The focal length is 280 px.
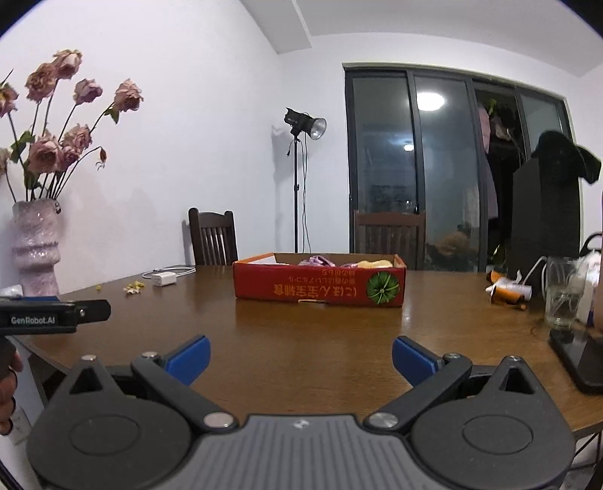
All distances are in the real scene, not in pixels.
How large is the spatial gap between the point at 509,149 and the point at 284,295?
122.15 inches

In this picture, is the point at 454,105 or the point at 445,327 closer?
the point at 445,327

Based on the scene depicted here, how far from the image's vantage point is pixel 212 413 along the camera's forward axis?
59mm

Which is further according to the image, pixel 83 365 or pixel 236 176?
pixel 236 176

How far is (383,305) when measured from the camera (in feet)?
1.569

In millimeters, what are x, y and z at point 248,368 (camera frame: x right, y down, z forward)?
(-56, 99, 274)

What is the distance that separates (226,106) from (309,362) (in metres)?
1.550

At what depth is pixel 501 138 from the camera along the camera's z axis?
2254 millimetres

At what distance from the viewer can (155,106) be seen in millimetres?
828

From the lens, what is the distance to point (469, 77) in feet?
5.654

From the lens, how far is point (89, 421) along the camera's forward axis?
0.142 feet

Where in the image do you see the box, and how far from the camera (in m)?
[320, 285], 0.495 m

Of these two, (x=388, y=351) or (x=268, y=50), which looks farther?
(x=268, y=50)

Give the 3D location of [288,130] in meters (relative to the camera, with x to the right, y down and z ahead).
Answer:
(-0.119, -1.177, 2.118)

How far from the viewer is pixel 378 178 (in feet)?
7.132

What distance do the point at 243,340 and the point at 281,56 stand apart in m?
2.688

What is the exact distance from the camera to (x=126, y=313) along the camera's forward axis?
0.437m

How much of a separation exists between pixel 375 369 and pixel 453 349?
111 mm
